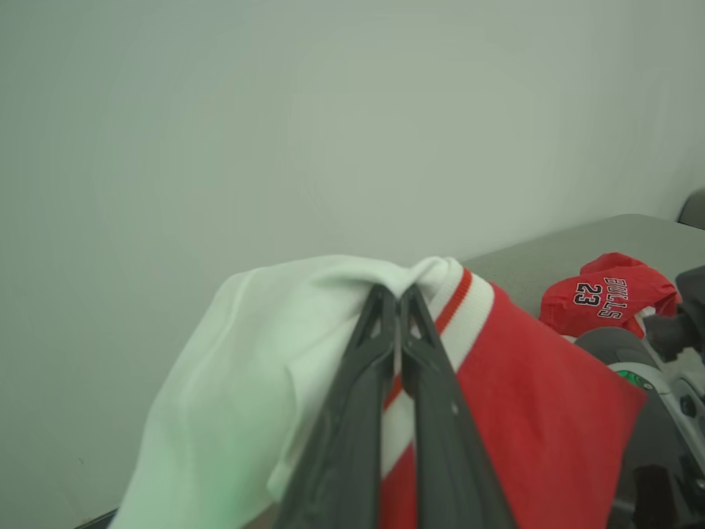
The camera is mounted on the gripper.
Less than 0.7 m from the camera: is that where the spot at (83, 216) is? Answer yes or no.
Yes
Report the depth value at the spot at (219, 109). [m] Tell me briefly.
Looking through the camera, the spot at (219, 109) is about 0.406 m away.
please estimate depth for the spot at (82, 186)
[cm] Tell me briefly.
From where the picture was taken, the spot at (82, 186) is about 36.6 cm away.
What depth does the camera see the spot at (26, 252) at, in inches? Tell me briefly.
The spot at (26, 252) appears at a camera distance of 14.1 in.
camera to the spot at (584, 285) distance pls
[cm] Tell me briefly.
Relative to the camera, the spot at (584, 285) sits at a depth of 42.3 cm.
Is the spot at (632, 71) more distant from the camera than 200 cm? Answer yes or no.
No
